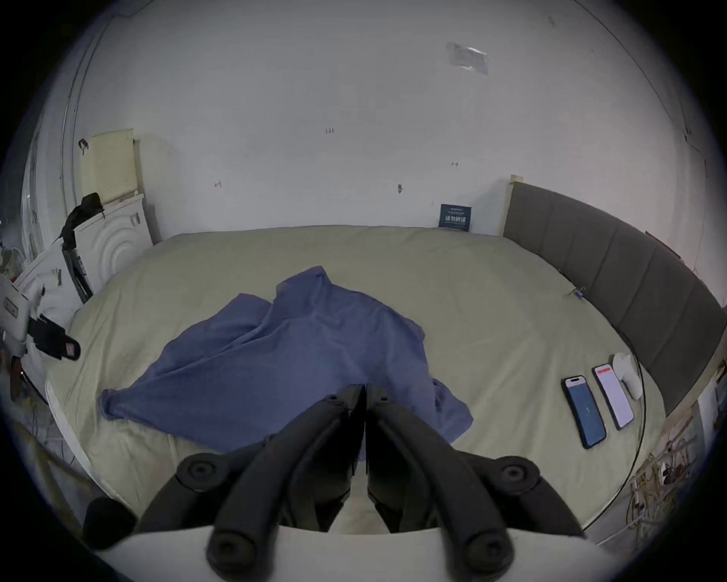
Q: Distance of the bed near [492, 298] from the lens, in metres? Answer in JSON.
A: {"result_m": 0.477}
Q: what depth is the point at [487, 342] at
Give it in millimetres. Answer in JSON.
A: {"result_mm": 363}
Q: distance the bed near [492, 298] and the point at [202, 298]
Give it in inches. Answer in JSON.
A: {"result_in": 29.6}
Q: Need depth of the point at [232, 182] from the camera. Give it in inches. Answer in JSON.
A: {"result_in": 35.9}
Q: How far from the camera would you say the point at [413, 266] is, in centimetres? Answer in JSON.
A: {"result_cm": 61.6}
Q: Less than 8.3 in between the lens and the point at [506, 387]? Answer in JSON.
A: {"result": false}
